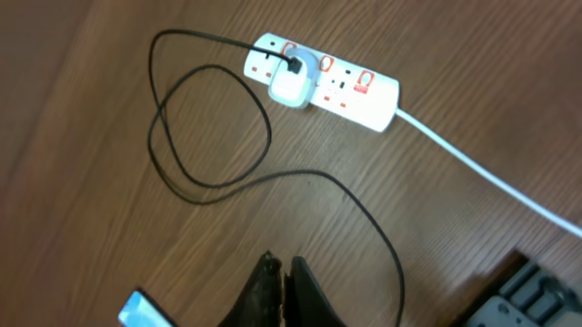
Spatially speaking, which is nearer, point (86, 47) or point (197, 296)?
point (197, 296)

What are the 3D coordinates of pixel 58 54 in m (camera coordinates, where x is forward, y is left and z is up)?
(0.526, 0.414, 0.195)

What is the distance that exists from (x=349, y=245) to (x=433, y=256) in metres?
0.104

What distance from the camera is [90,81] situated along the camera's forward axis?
512mm

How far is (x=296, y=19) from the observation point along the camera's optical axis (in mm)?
402

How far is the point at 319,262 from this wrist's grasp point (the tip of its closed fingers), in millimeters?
335

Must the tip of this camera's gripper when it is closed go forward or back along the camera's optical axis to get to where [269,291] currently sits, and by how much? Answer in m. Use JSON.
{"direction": "back", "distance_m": 0.025}

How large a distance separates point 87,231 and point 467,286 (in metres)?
0.611

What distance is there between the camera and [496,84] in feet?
1.109

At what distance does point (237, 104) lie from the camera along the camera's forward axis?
0.433m

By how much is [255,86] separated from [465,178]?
0.979 ft

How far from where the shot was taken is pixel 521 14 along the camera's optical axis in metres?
0.328

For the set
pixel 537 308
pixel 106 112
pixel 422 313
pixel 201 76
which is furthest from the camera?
pixel 106 112

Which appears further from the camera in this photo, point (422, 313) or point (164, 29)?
point (164, 29)

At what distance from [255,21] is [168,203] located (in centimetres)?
31.0

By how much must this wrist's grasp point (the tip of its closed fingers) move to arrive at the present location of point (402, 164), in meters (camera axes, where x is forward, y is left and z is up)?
(0.277, -0.144, 0.031)

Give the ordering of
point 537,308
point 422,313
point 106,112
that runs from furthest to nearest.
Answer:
point 106,112 > point 422,313 > point 537,308

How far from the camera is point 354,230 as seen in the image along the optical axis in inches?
15.51

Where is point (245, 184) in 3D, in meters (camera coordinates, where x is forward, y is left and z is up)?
(0.436, 0.063, -0.034)

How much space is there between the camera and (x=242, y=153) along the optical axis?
1.427 feet

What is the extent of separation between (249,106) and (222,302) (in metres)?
0.306

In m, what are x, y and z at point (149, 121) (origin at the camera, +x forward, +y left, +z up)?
(0.480, 0.227, 0.066)

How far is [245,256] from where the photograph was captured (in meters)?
0.442

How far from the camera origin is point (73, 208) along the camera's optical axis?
540 mm

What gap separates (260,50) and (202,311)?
1.339ft

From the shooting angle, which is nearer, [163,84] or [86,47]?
[163,84]

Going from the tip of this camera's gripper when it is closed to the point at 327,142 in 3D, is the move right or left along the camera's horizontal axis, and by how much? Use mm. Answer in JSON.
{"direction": "right", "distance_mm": 53}
